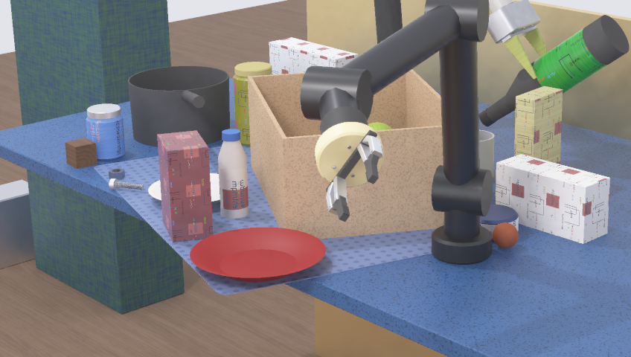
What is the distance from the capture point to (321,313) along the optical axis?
3480 millimetres

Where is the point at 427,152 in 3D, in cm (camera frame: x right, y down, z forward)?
(17.6, -4.0, 212.3)

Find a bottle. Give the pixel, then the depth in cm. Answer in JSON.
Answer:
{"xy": [565, 65], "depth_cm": 232.7}

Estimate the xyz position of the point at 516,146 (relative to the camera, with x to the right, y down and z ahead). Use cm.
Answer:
(34.1, -5.5, 229.5)

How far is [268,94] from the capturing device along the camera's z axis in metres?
2.456

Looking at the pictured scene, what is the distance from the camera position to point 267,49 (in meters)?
6.869

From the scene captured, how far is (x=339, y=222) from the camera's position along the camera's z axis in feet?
6.996

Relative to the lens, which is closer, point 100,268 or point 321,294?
point 321,294

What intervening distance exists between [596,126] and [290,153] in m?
0.824

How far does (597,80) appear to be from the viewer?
2.625 metres

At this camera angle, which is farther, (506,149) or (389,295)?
(506,149)

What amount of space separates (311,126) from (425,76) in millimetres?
571

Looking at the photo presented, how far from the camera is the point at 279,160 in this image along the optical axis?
2.126 metres

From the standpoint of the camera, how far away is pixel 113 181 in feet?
7.805

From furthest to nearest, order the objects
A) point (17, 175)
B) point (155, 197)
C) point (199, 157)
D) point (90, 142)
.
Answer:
1. point (17, 175)
2. point (90, 142)
3. point (155, 197)
4. point (199, 157)

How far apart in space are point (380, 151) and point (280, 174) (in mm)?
568

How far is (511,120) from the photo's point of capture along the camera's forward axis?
2746 mm

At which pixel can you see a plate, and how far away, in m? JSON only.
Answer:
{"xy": [257, 253], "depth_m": 2.073}

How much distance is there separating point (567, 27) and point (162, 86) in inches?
32.45
